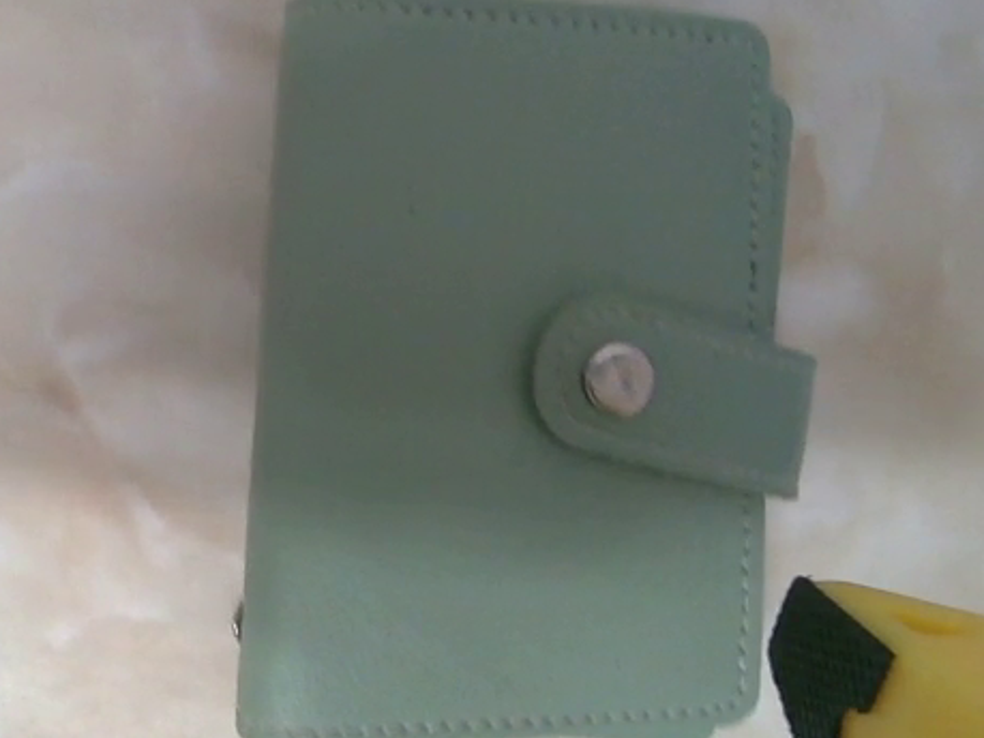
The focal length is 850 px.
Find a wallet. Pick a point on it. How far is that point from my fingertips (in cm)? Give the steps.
Where the fingertips would meet: at (376, 624), depth ~ 9.3 cm
Wallet: at (534, 404), depth ~ 11.9 cm
Forward = object depth - fingertip depth = 11.9 - 9.3 = 2.6 cm
Right of the fingertips ~ 2.2 cm
Down from the fingertips ~ -2.1 cm
Total distance = sqrt(forward**2 + right**2 + down**2) = sqrt(2.6**2 + 2.2**2 + (-2.1)**2) = 4.0 cm
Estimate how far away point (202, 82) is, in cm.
12.9
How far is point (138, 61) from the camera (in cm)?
12.9
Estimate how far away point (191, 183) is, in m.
0.129
